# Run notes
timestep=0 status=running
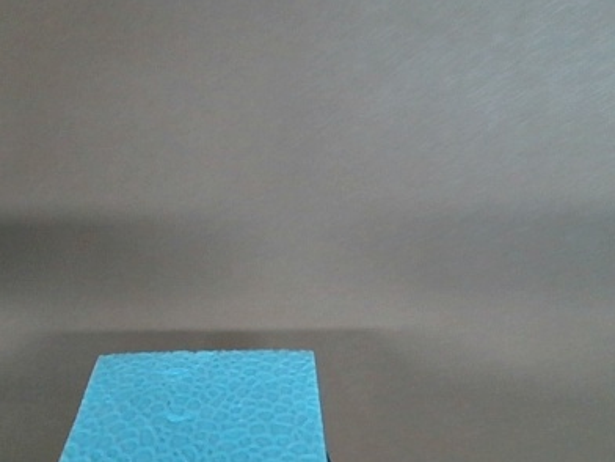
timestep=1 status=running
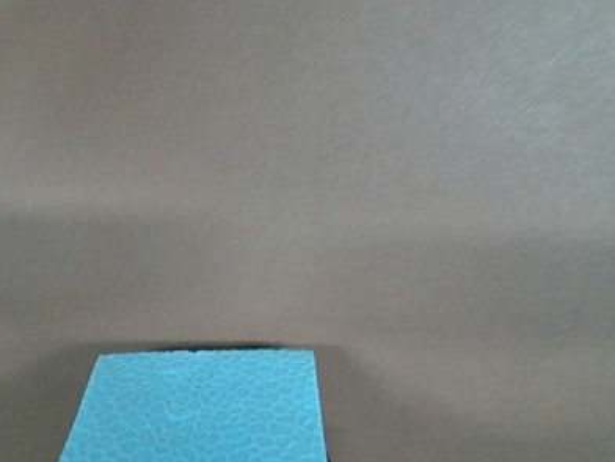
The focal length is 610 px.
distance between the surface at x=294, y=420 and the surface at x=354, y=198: 2.8 inches
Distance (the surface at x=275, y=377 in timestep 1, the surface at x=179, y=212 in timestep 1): 2.3 inches
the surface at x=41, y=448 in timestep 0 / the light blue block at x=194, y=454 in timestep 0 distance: 5.2 inches
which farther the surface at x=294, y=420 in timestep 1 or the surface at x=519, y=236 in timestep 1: the surface at x=519, y=236 in timestep 1
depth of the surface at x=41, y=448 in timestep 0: 8.8 inches
